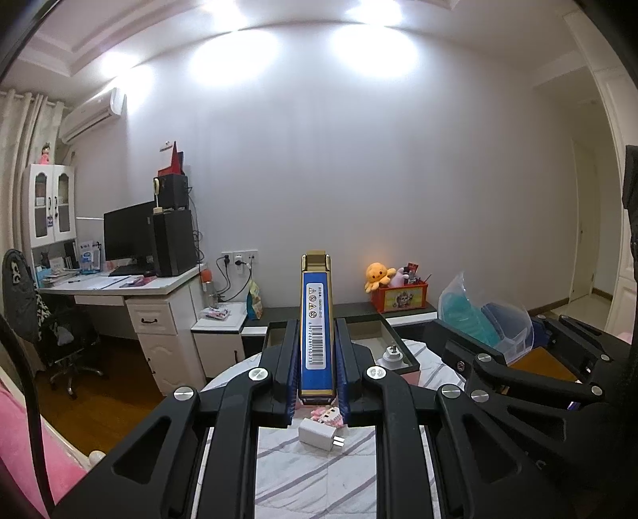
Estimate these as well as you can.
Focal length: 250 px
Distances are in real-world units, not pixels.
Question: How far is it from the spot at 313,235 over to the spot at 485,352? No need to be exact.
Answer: Roughly 5 ft in a straight line.

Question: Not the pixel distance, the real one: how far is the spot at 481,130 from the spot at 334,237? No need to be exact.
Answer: Best guess: 5 ft.

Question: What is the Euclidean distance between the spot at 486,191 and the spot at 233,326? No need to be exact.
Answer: approx 6 ft

